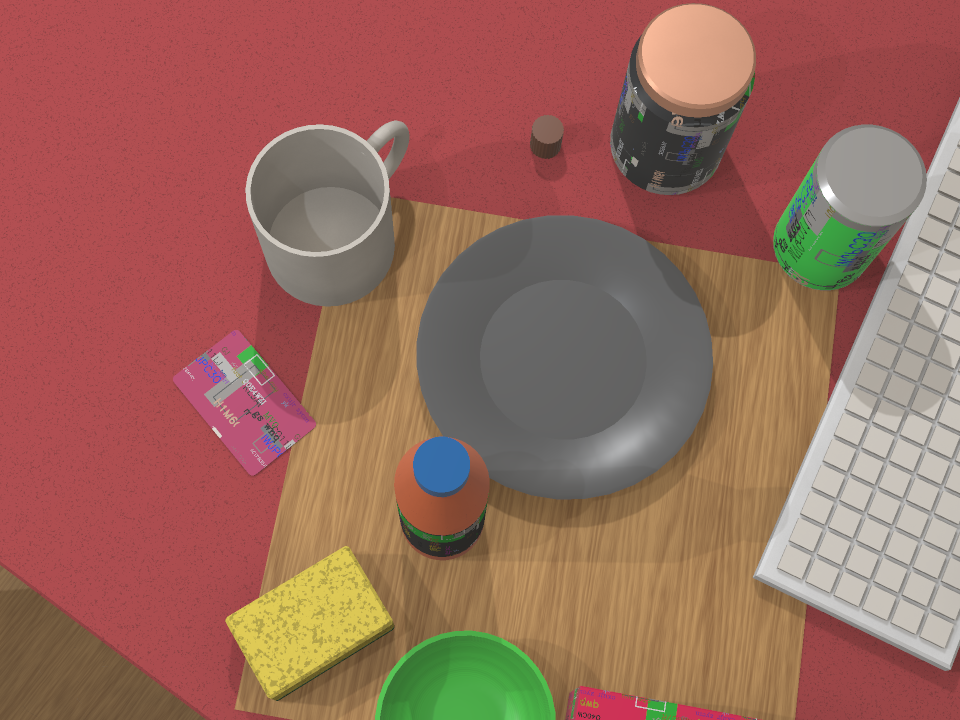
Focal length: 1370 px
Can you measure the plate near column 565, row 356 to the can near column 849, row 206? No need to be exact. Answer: approximately 0.21 m
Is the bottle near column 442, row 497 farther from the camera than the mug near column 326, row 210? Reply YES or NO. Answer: NO
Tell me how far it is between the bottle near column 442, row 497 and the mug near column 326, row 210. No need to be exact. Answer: approximately 0.27 m
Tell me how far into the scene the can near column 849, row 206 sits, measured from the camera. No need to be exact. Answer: approximately 0.81 m
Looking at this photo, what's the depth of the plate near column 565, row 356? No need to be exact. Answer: approximately 0.90 m
